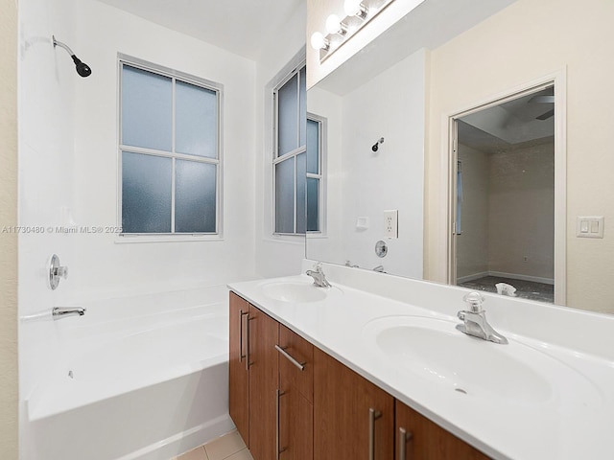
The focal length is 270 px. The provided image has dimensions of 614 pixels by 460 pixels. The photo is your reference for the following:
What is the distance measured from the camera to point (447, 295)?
0.97 metres

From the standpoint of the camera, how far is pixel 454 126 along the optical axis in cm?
100

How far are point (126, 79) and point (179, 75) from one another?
0.45 meters

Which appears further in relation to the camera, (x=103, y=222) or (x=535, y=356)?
(x=103, y=222)

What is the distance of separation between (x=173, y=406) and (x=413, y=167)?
1644 millimetres

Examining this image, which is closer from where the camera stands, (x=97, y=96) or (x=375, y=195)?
(x=375, y=195)

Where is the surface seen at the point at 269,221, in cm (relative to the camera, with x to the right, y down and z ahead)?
(-38, -8, 267)

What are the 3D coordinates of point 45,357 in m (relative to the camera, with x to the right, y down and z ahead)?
(-1.28, 0.63, 1.31)

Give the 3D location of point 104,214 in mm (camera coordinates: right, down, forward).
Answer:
(-1617, -126, 2141)

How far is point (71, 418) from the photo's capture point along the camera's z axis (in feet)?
3.70

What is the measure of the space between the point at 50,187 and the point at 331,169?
1.54 meters

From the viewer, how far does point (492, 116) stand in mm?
898

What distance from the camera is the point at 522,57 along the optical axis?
0.82 metres

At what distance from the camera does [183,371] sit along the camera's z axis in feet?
4.60

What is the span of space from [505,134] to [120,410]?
1.92 m

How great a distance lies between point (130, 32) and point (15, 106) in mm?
1732

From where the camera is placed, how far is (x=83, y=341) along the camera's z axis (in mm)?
1872

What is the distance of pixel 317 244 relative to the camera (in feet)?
5.74

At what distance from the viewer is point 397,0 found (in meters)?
1.20

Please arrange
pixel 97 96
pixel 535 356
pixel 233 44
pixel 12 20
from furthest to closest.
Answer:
pixel 233 44, pixel 97 96, pixel 12 20, pixel 535 356

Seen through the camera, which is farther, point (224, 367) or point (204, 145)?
point (204, 145)

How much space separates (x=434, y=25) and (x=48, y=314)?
222 cm

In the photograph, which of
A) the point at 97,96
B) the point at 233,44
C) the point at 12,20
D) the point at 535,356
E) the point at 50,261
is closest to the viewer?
the point at 535,356
